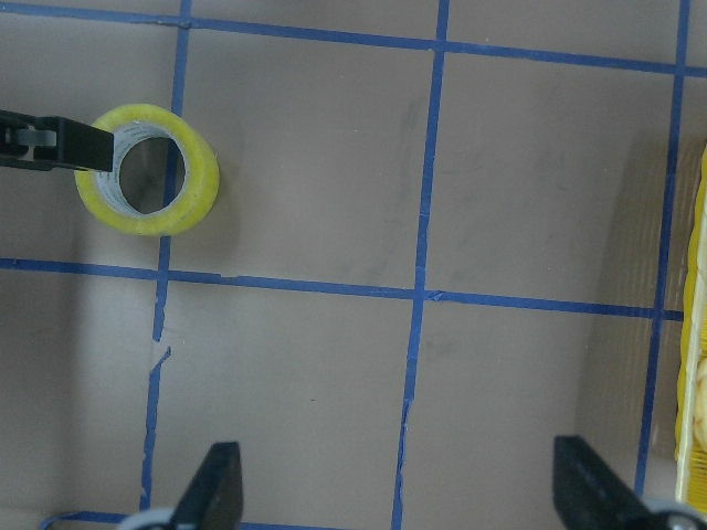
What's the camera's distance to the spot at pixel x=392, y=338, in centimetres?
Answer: About 49.1 centimetres from the camera.
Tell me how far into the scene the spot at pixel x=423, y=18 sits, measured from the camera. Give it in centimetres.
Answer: Looks like 48.3 centimetres.
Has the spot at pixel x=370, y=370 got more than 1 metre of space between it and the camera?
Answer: No
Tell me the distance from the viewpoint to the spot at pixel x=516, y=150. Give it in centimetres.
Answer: The depth is 48.9 centimetres.
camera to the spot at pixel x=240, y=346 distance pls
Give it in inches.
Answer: The camera is 19.2 inches from the spot at pixel x=240, y=346.
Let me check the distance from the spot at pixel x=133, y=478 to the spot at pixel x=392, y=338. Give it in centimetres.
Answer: roughly 28.1 centimetres
